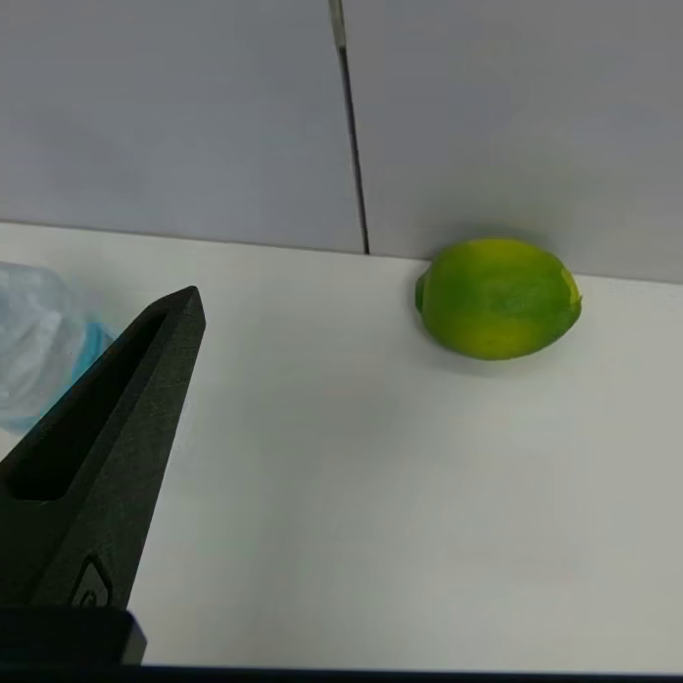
How wide must the gripper open to fit around the green lime-like fruit in meters?
roughly 0.086 meters
